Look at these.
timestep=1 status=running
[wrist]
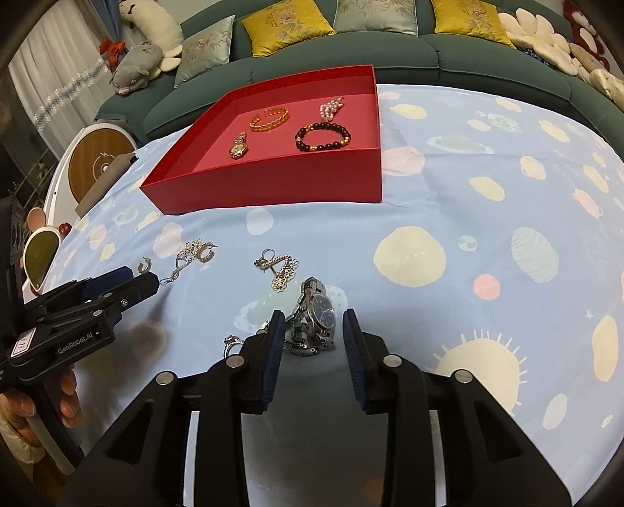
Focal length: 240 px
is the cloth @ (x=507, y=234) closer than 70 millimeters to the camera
no
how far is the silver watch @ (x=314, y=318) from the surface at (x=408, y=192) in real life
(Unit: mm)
approx 120 millimeters
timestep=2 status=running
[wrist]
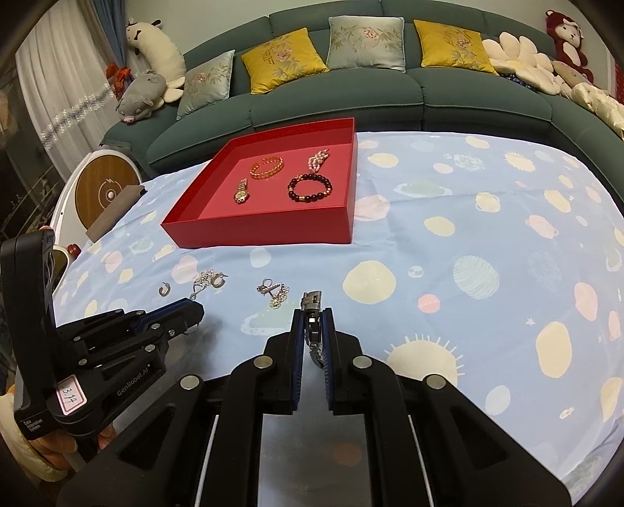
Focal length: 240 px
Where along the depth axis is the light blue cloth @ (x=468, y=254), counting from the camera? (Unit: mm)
It's about 195 millimeters away.
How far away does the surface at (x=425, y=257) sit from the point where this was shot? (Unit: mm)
About 206 millimeters from the camera.
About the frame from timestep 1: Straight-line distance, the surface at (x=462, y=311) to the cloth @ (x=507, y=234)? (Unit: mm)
I'd say 73 millimeters.
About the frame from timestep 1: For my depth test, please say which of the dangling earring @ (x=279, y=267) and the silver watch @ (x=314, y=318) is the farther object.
The dangling earring is the farther one.
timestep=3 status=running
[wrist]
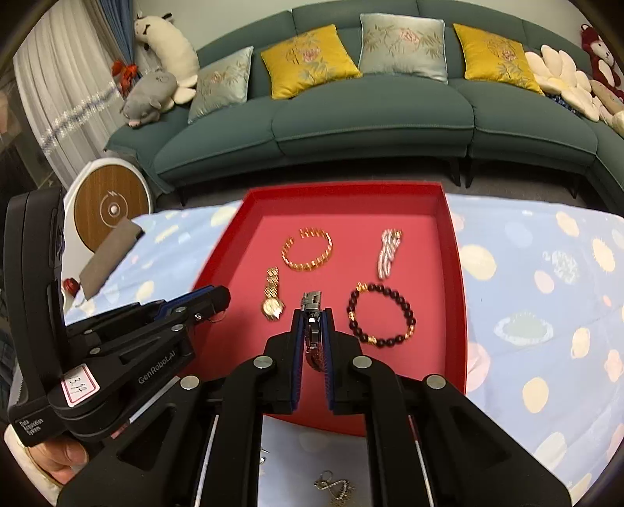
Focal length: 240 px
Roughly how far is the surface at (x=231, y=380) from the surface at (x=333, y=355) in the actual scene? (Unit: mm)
Somewhere around 38 millimeters.
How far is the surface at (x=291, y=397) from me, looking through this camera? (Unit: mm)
Somewhere near 65 millimeters.
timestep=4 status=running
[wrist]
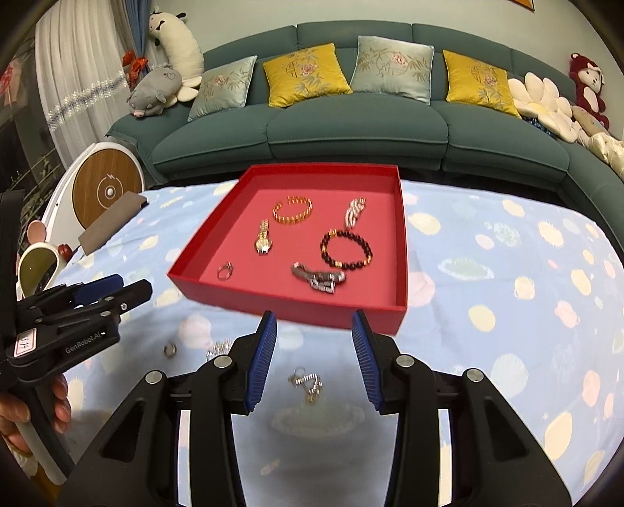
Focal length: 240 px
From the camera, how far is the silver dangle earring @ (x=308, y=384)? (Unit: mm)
Maybe 180 millimeters.
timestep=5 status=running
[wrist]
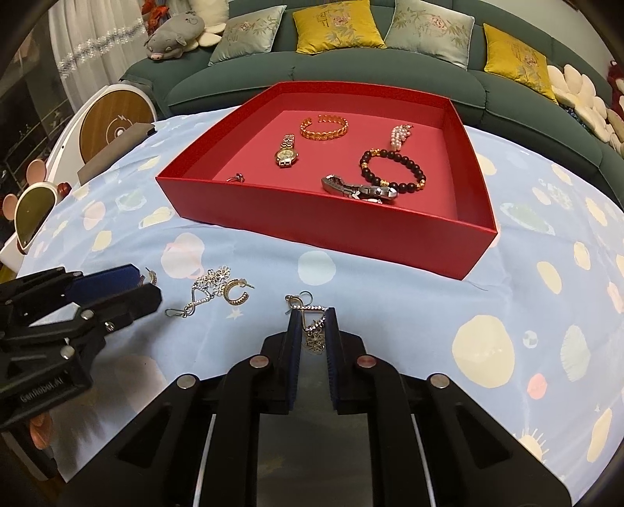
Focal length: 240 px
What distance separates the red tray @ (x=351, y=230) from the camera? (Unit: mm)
That's 133 millimeters.
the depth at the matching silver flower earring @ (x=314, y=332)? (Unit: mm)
The matching silver flower earring @ (x=314, y=332) sits about 128 millimeters away.
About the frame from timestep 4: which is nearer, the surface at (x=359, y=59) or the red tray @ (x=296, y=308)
It looks like the red tray @ (x=296, y=308) is nearer.
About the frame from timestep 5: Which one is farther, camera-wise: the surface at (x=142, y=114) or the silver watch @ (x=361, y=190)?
The surface at (x=142, y=114) sits farther back.
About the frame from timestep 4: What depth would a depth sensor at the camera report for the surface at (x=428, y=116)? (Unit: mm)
720 millimeters or so.
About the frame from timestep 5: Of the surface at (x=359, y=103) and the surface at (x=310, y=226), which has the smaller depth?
It's the surface at (x=310, y=226).
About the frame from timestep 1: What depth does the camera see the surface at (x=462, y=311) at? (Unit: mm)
Roughly 115 millimeters.
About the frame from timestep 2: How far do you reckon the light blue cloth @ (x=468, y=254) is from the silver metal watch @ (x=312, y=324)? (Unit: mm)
About 173 millimeters, straight-line.
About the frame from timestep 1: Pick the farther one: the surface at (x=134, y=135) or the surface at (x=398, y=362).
That would be the surface at (x=134, y=135).
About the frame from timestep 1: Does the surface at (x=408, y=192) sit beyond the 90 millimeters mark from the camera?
yes
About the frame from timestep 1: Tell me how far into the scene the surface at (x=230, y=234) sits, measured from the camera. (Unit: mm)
The depth is 192 millimeters.
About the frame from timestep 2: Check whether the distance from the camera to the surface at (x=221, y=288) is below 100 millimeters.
no
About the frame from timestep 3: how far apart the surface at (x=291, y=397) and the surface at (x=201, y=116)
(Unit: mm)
approx 1406 millimeters
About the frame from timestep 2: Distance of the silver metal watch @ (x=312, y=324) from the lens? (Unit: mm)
The depth is 115 millimeters.
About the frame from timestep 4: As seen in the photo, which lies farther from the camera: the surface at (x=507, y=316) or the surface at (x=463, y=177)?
The surface at (x=463, y=177) is the farther one.
